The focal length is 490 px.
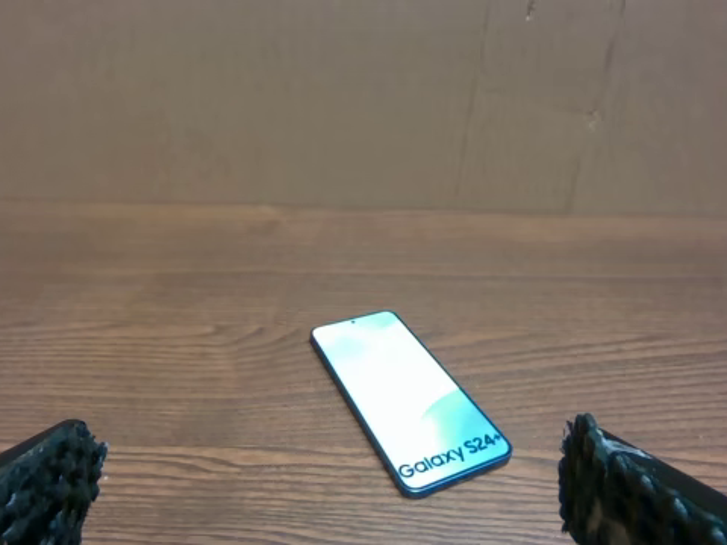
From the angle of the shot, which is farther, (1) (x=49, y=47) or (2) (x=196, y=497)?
(1) (x=49, y=47)

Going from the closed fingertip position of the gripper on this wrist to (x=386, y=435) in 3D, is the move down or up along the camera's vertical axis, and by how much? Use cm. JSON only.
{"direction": "down", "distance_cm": 6.4}

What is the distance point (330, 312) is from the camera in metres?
0.417

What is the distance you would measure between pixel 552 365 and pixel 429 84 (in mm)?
345

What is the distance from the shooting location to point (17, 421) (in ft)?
0.972

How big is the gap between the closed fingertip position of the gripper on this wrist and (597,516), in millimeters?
49

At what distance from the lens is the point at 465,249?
0.530 metres

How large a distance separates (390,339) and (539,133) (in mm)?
365

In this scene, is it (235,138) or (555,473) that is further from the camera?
(235,138)

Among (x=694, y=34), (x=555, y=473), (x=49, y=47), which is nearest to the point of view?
(x=555, y=473)

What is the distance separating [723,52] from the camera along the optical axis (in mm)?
562

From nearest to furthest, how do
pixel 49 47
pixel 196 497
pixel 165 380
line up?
1. pixel 196 497
2. pixel 165 380
3. pixel 49 47

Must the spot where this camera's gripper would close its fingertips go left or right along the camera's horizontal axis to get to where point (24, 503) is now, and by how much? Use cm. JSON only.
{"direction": "left", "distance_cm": 4.7}

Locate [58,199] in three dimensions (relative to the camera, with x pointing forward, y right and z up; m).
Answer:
(0.598, -0.386, 0.093)

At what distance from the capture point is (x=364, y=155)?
0.595 meters

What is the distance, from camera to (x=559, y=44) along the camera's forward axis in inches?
21.62

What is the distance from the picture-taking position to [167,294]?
1.408 ft

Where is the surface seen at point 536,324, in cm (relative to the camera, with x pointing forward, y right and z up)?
(41.8, 14.4, -4.3)

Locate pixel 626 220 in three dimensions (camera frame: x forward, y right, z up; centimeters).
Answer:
(61.8, 32.1, 6.4)

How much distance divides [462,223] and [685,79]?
11.69 inches

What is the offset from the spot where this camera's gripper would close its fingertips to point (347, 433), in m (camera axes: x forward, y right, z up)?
(0.212, -0.004, -0.067)

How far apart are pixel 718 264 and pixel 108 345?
593 millimetres

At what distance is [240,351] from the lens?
0.368 metres

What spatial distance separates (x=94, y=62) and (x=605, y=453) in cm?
61.5

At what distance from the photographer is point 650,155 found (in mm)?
616

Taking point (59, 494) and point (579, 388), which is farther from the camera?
point (579, 388)

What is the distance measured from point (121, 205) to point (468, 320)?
1.456ft
